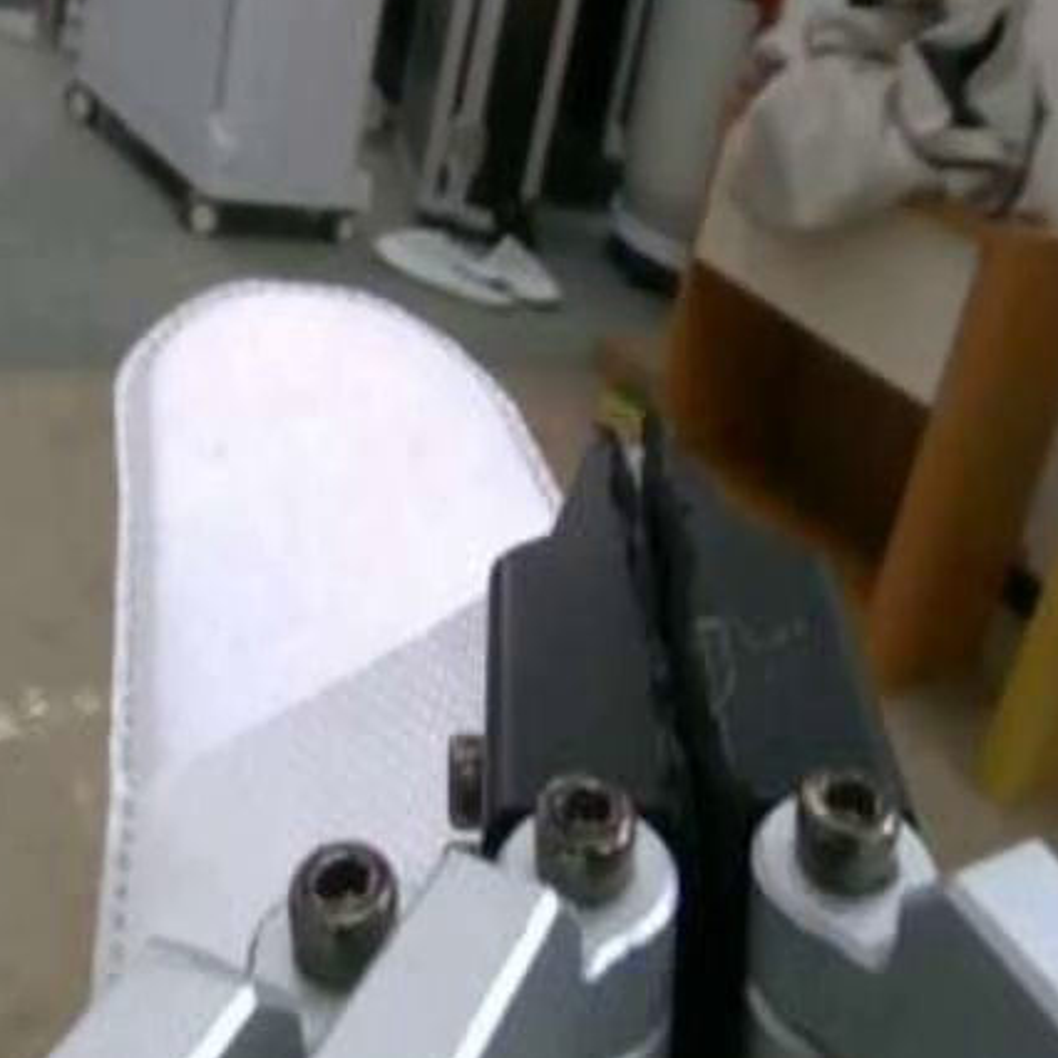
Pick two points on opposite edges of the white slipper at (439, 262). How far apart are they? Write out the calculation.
Real span ≈ 26.1 cm
Edge pixels: (382, 234), (516, 300)
Apparent span = √((516 − 382)² + (300 − 234)²) = 149 px
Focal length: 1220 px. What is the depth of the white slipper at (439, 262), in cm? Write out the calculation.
Depth = focal length × real span ÷ apparent span = 1220 × 26.1 ÷ 149 = 213.7 cm
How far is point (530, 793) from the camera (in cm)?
9.2
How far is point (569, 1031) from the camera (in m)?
0.08
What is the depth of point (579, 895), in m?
0.09
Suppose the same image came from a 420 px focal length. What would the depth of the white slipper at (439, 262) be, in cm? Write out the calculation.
Depth = focal length × real span ÷ apparent span = 420 × 26.1 ÷ 149 = 73.6 cm
